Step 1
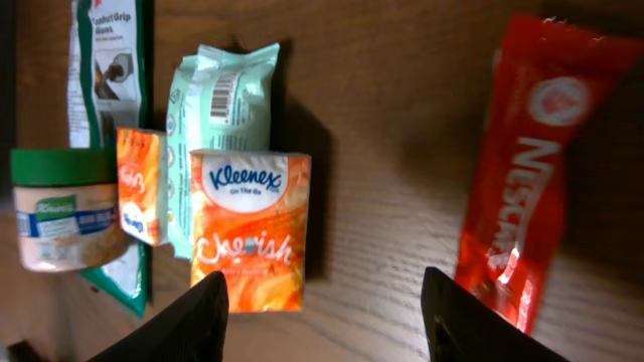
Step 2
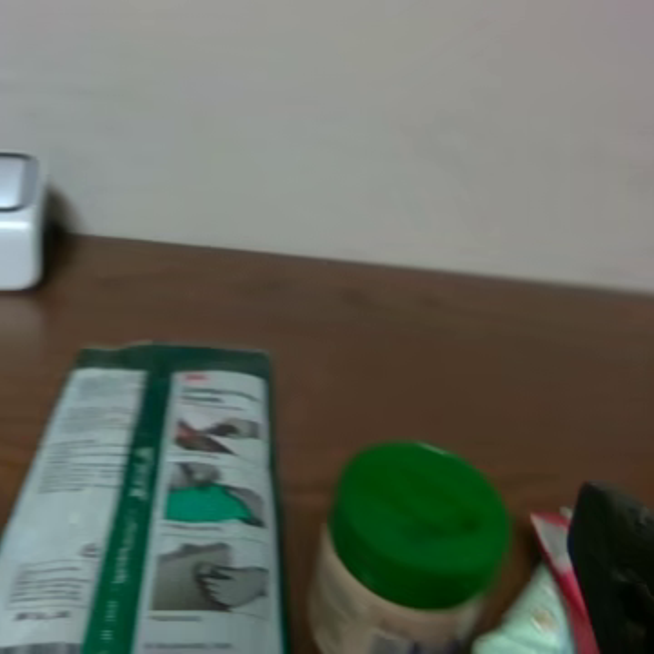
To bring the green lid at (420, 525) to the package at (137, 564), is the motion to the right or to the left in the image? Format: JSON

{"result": "left"}

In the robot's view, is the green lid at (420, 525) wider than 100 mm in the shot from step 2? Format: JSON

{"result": false}

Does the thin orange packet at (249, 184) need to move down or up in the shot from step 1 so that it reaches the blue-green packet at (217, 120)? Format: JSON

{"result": "up"}

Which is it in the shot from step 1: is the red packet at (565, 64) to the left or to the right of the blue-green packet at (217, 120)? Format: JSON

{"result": "right"}

